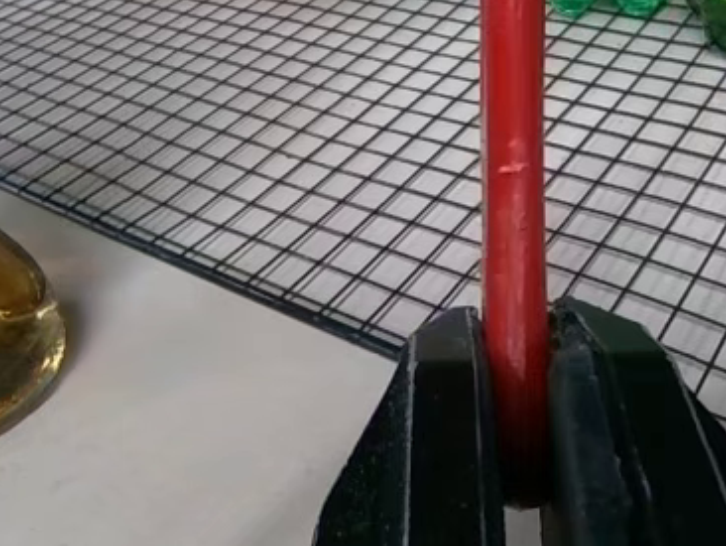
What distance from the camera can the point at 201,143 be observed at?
26.8cm

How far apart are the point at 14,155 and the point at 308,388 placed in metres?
0.16

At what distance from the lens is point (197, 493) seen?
170mm

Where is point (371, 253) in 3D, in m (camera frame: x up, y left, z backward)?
(0.006, -0.003, -0.213)

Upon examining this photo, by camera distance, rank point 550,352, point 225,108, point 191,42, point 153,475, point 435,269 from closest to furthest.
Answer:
point 550,352
point 153,475
point 435,269
point 225,108
point 191,42

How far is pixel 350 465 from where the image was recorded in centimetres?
7.2

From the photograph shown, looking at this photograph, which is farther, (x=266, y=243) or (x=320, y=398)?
(x=266, y=243)

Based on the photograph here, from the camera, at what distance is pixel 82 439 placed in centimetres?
18.8

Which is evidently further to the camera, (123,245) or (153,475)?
(123,245)

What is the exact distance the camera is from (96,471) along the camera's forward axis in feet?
0.59

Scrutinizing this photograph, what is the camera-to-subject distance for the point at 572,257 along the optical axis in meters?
0.20

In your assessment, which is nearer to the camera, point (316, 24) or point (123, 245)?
point (123, 245)

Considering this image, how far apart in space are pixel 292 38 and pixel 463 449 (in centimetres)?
27.1

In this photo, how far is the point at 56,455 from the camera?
0.19 meters

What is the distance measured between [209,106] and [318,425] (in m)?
0.15

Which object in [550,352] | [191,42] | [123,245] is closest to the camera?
[550,352]

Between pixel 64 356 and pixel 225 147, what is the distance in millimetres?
89

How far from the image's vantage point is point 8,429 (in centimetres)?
19.5

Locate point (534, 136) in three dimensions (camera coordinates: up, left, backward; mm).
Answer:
(14, -18, -81)

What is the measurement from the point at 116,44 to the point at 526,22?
289 mm

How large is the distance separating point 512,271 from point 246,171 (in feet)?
0.59

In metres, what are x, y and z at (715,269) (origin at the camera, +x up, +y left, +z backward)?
(0.001, -0.087, -0.186)

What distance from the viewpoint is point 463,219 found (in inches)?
8.54
